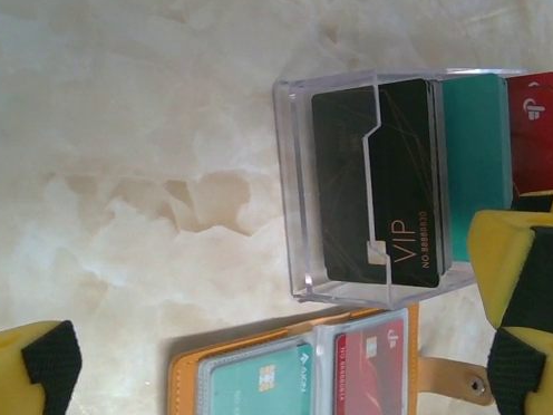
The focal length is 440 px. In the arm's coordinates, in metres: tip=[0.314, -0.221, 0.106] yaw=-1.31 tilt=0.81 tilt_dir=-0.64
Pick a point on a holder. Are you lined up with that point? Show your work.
Holder: at (182, 406)
Spot straight below the gripper: (126, 278)
Offset right in the picture ≈ 0.020 m
Offset up in the picture ≈ -0.052 m
Picture right, in the arm's axes = (cos(yaw), sin(yaw)) = (cos(-1.31), sin(-1.31)) = (0.258, -0.966)
Picture up, in the arm's axes = (-sin(yaw), cos(yaw)) = (0.966, 0.258)
Move = offset right * picture right + offset up * picture up = 0.020 * (0.258, -0.966) + (-0.052) * (0.966, 0.258) = (-0.045, -0.033) m
Target = tip + move = (0.314, -0.221) + (-0.045, -0.033) = (0.269, -0.254) m
Length of the move = sqrt((-0.045)^2 + (-0.033)^2) = 0.056 m
Lined up (within 0.02 m)? 0.056 >= 0.02, so no
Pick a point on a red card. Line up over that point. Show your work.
Red card: at (369, 384)
Spot straight below the gripper: (126, 278)
Offset right in the picture ≈ 0.126 m
Offset up in the picture ≈ -0.069 m
Picture right, in the arm's axes = (cos(yaw), sin(yaw)) = (cos(-1.31), sin(-1.31)) = (0.258, -0.966)
Picture up, in the arm's axes = (-sin(yaw), cos(yaw)) = (0.966, 0.258)
Move = offset right * picture right + offset up * picture up = 0.126 * (0.258, -0.966) + (-0.069) * (0.966, 0.258) = (-0.034, -0.140) m
Target = tip + move = (0.314, -0.221) + (-0.034, -0.140) = (0.280, -0.361) m
Length of the move = sqrt((-0.034)^2 + (-0.140)^2) = 0.144 m
Lined up to begin with (within 0.02 m)? 0.144 >= 0.02, so no
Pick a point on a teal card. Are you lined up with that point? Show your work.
Teal card: at (260, 404)
Spot straight below the gripper: (126, 278)
Offset right in the picture ≈ 0.055 m
Offset up in the picture ≈ -0.059 m
Picture right, in the arm's axes = (cos(yaw), sin(yaw)) = (cos(-1.31), sin(-1.31)) = (0.258, -0.966)
Picture up, in the arm's axes = (-sin(yaw), cos(yaw)) = (0.966, 0.258)
Move = offset right * picture right + offset up * picture up = 0.055 * (0.258, -0.966) + (-0.059) * (0.966, 0.258) = (-0.043, -0.068) m
Target = tip + move = (0.314, -0.221) + (-0.043, -0.068) = (0.271, -0.289) m
Length of the move = sqrt((-0.043)^2 + (-0.068)^2) = 0.080 m
Lined up (within 0.02 m)? 0.080 >= 0.02, so no
